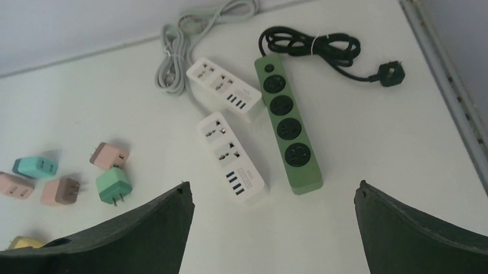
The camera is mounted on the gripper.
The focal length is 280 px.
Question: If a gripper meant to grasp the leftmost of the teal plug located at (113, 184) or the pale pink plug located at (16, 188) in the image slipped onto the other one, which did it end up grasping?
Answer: the teal plug

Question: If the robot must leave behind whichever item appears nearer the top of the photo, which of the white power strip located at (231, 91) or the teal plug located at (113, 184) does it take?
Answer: the teal plug

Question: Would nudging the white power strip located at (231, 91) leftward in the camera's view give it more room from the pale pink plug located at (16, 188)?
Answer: no

